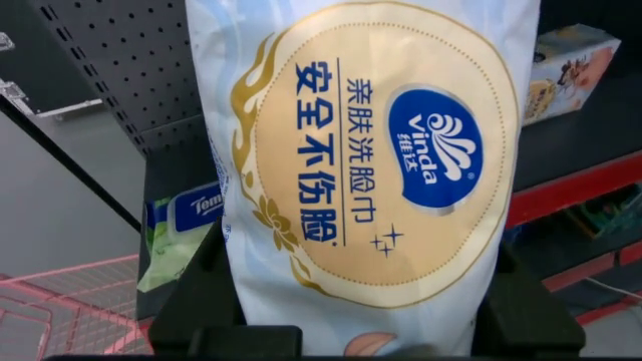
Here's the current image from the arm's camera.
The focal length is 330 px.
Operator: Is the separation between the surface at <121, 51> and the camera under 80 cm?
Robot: Yep
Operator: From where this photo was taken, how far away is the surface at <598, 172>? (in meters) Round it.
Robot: Approximately 0.40 m
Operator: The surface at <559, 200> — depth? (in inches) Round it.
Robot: Approximately 16 in
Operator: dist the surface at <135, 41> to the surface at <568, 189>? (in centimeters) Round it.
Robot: Approximately 58 cm
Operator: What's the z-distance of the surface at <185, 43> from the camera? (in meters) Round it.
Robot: Approximately 0.45 m
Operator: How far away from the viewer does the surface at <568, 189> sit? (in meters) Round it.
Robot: Approximately 0.40 m
